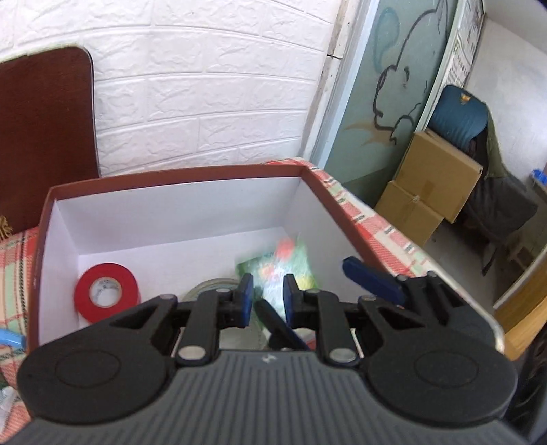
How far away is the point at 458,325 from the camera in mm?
114

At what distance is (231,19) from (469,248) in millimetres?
1938

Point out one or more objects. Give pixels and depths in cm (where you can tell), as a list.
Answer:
- blue marker cap [10,339]
- green packet [291,260]
- red checked cloth [376,236]: 39.7 cm
- red tape roll [108,293]: 20.9 cm
- brown box [171,175]: 23.1 cm
- clear tape roll [209,286]

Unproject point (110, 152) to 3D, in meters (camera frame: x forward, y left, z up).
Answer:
(0.321, 0.233, 0.101)

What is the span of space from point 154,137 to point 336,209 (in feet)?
0.974

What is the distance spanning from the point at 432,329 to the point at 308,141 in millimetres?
605

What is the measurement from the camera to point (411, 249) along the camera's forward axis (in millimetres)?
389

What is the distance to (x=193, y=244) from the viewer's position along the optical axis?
30.2 cm

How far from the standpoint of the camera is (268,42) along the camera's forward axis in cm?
37.6

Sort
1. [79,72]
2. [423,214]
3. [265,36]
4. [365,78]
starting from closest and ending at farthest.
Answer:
[79,72], [265,36], [365,78], [423,214]

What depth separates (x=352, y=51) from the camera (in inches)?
18.68

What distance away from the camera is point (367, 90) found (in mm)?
635

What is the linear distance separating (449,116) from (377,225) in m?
1.125

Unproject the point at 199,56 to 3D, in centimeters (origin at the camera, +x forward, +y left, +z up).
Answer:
(32.1, 10.1, 24.8)

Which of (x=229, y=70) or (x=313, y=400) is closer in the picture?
(x=313, y=400)

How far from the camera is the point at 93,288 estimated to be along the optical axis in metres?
0.205

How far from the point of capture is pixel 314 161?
665mm
